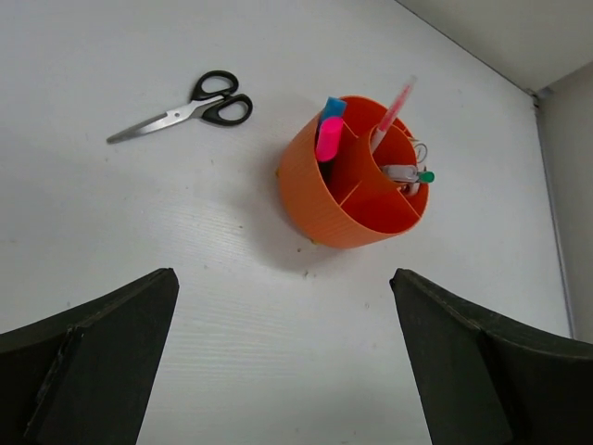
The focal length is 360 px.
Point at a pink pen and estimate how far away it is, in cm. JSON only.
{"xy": [330, 130], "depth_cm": 30.8}
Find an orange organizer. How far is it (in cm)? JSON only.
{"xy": [361, 208], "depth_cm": 39.4}
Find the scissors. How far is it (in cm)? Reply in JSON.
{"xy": [207, 104], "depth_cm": 38.1}
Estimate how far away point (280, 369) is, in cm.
35.7
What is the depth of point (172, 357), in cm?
31.2
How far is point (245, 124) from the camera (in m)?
0.40
